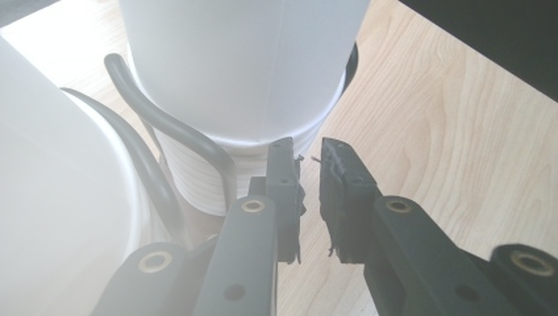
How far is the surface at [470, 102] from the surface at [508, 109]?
It comes to 47 millimeters.
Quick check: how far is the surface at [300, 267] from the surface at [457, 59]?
approx 308 millimeters
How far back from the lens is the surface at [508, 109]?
318 millimeters, roughly.
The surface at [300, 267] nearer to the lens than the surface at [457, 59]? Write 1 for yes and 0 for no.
1
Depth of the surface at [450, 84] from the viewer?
I'd say 319 millimeters.
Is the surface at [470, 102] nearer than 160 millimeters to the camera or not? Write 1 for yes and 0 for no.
0
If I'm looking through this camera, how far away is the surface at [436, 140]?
The depth is 281 millimeters.
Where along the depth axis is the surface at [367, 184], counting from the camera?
I'd say 80 millimeters.
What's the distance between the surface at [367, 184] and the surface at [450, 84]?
I get 305 millimeters.
